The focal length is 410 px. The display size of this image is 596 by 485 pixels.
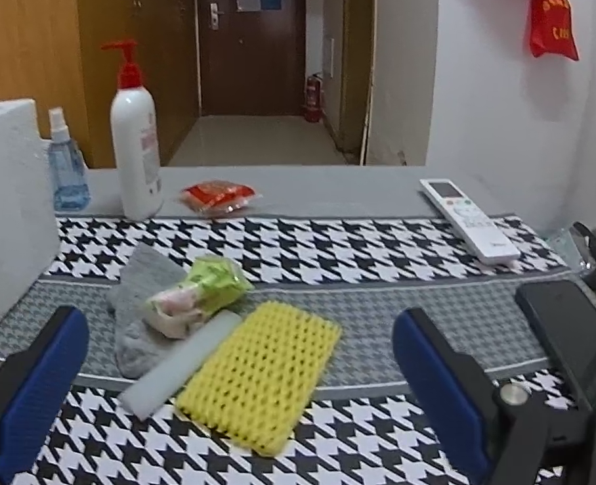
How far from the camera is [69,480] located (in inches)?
6.70

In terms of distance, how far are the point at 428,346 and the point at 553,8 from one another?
4.979ft

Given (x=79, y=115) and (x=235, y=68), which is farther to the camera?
(x=235, y=68)

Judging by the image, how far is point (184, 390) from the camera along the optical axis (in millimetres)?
229

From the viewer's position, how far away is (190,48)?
124.17 inches

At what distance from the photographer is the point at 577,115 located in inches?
51.72

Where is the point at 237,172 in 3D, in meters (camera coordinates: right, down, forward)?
(-0.086, -0.099, 0.564)

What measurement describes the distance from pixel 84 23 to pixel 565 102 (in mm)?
1902

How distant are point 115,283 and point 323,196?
0.278 m

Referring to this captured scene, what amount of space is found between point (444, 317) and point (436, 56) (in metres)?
1.171

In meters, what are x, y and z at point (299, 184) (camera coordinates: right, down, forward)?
(0.003, -0.077, 0.534)

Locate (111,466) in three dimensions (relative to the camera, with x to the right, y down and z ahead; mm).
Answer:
(-99, 131, 185)

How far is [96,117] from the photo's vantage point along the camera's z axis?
1404 millimetres

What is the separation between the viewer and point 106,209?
45.0cm

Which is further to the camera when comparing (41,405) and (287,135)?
(287,135)

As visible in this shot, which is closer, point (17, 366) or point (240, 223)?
point (17, 366)

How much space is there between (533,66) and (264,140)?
2.243m

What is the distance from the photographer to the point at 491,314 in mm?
316

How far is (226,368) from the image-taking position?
245 millimetres

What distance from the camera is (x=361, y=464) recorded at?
20.3 cm

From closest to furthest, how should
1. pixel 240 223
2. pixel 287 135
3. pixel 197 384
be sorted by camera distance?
pixel 197 384 < pixel 240 223 < pixel 287 135

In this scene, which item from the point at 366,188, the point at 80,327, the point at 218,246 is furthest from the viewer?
the point at 366,188

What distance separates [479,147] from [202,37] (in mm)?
3012
